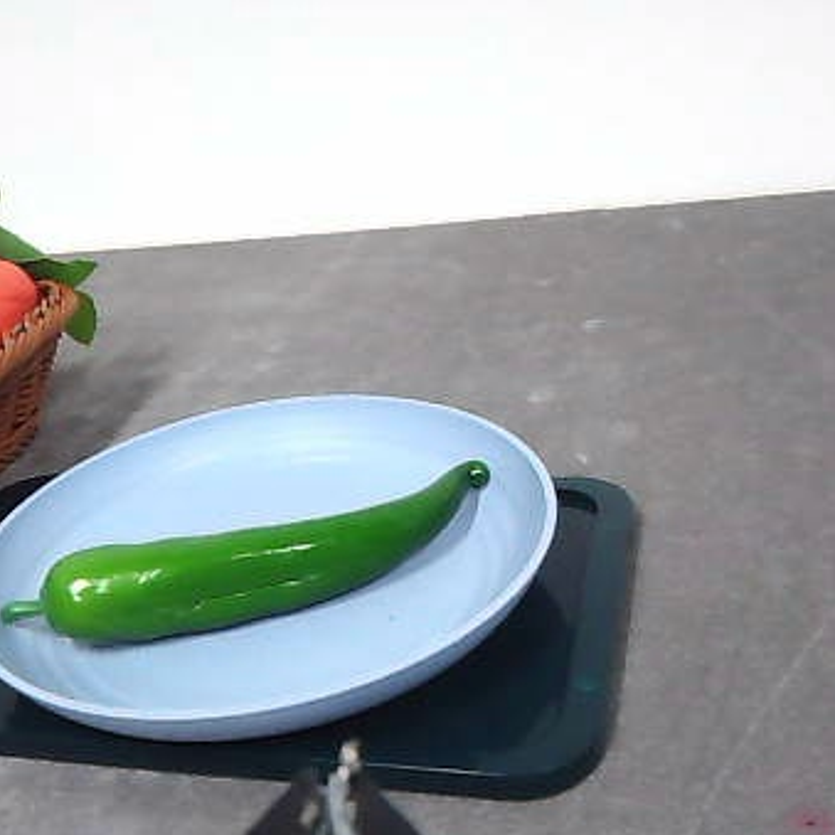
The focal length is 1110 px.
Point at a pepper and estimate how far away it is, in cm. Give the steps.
Pixel: (242, 565)
Opposite edges: (5, 623), (451, 521)
Size in pixels = √((451 - 5)² + (623 - 521)²) = 458 px
True size ≈ 15.5 cm
Distance = focal length × true size / size in pixels = 1110 × 15.5 / 458 = 37.6 cm
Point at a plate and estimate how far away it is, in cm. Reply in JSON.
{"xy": [484, 626], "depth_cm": 31.1}
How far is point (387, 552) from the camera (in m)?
0.368
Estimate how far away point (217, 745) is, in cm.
32.4
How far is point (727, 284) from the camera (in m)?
0.563
